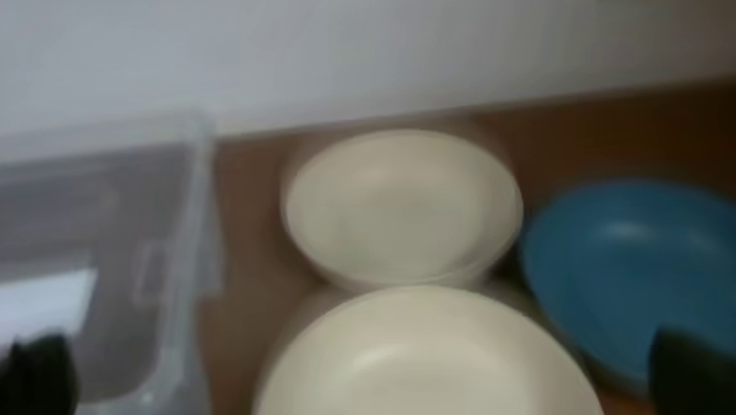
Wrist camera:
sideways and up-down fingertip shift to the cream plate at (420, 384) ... right: 0.049 m, down: 0.238 m
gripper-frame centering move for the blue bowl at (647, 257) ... right: 0.240 m, down: 0.197 m
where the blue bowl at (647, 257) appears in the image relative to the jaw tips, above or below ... above
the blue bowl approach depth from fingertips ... 0.312 m
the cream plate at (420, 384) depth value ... 0.393 m
